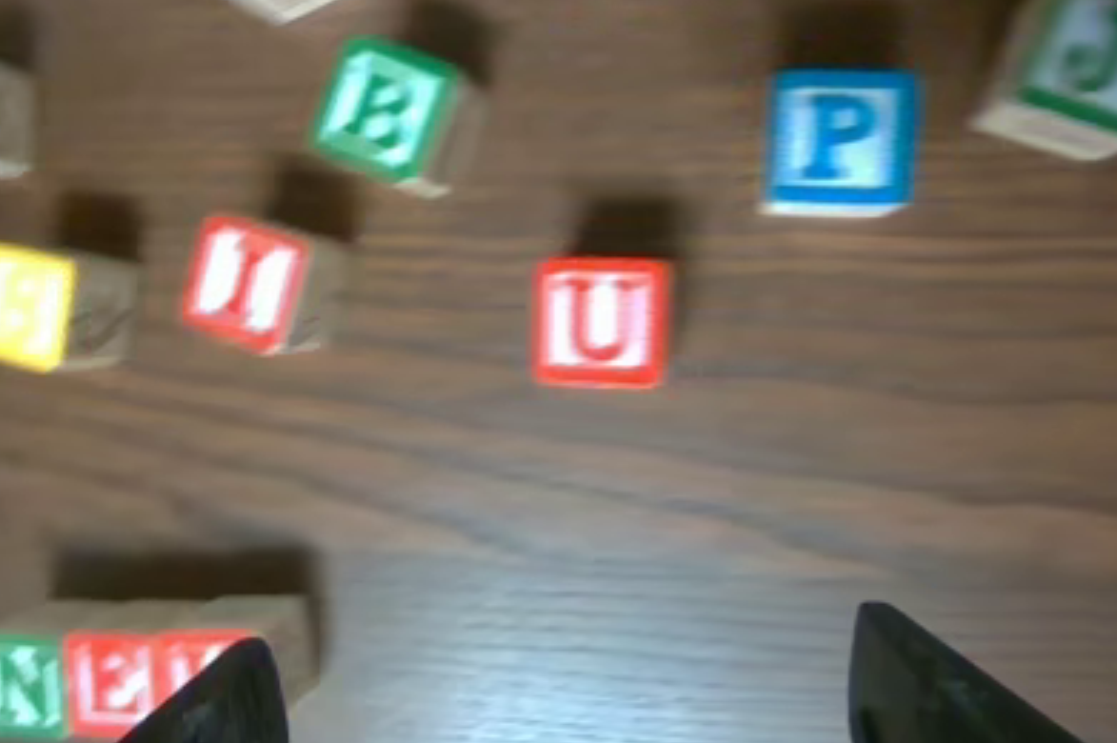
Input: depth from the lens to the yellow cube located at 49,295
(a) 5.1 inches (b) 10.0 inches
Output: (b)
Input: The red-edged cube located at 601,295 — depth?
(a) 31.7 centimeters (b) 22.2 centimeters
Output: (b)
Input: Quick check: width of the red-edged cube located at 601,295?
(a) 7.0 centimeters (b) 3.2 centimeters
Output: (b)
